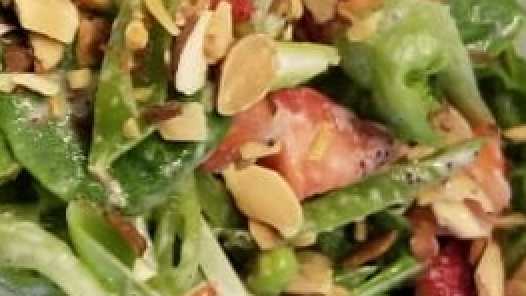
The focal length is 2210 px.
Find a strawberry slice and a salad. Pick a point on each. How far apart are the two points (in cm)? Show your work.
Strawberry slice: at (307, 141), depth: about 38.6 cm
Salad: at (55, 171), depth: about 35.6 cm
Difference across the image: about 4.4 cm
Depth difference = 38.6 - 35.6 = 3.0 cm
Total distance = sqrt(difference across the image^2 + depth difference^2) = sqrt(4.4^2 + 3.0^2) = 5.3 cm
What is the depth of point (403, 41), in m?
0.381
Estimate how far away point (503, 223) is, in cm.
39.8
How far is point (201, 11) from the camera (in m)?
0.361
